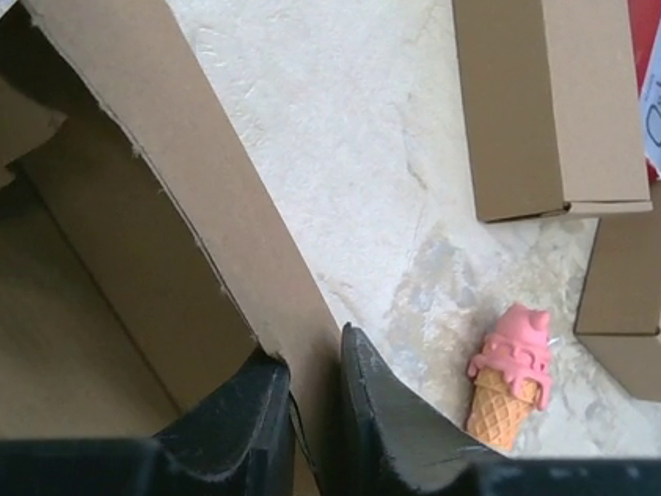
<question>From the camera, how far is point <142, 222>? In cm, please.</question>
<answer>17.5 cm.</answer>
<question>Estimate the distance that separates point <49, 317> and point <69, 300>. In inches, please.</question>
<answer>0.3 in.</answer>
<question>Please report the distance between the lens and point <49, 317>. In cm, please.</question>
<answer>19.4 cm.</answer>
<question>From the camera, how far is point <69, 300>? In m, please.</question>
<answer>0.198 m.</answer>
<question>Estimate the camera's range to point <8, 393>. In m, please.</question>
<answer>0.184 m.</answer>
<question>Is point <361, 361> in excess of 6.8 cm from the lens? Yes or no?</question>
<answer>Yes.</answer>
